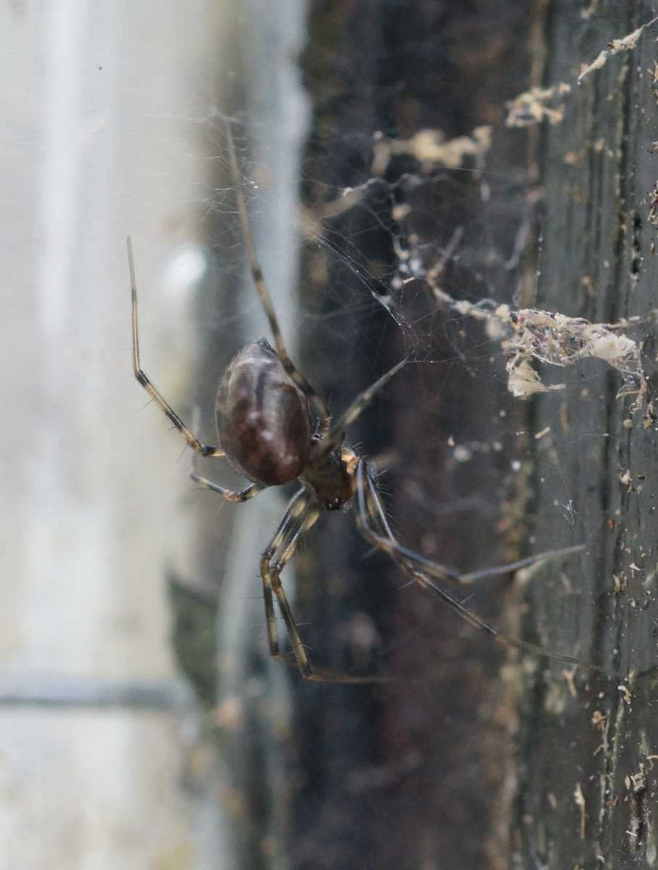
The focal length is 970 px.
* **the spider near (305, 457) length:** 2cm.
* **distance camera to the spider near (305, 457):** 3cm.
